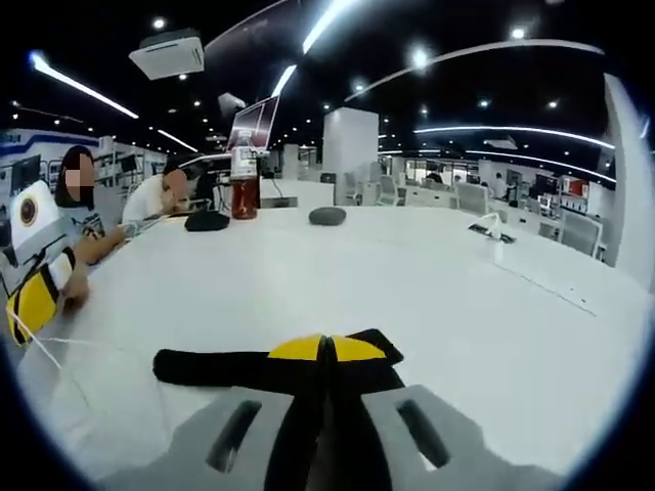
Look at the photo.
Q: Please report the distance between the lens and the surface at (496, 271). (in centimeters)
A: 24 cm.
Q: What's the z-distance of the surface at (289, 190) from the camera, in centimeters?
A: 214 cm.
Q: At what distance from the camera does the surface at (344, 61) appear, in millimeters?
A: 2567 mm.
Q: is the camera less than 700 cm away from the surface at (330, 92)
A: Yes.
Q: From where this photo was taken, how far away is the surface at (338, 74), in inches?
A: 117 in.
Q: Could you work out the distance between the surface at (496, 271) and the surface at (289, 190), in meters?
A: 2.08 m.
